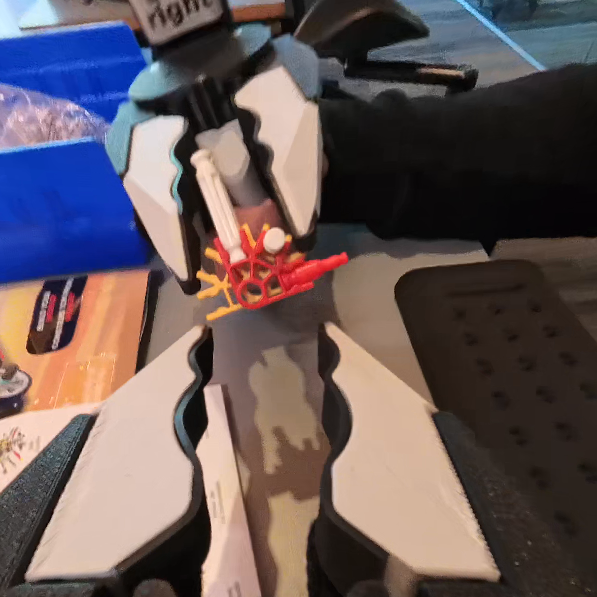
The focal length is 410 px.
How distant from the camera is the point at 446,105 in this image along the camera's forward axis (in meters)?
0.310

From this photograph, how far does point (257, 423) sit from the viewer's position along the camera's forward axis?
226mm

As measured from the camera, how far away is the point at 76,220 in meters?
0.282

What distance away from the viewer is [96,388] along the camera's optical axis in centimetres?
22.5

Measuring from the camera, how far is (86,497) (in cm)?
6.5

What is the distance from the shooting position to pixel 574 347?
0.798ft

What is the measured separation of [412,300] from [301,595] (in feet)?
0.616

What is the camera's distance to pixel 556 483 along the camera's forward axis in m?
0.185

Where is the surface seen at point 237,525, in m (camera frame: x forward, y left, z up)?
(0.181, 0.030, -0.111)

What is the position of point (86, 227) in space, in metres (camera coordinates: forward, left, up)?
(0.289, 0.149, 0.047)

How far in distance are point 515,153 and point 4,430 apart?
36.0 centimetres

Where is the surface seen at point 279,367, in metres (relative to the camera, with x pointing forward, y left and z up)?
(0.255, 0.013, -0.046)

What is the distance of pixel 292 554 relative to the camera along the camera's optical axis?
176 millimetres

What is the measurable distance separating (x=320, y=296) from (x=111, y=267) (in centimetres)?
16.5

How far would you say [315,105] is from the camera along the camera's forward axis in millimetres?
167
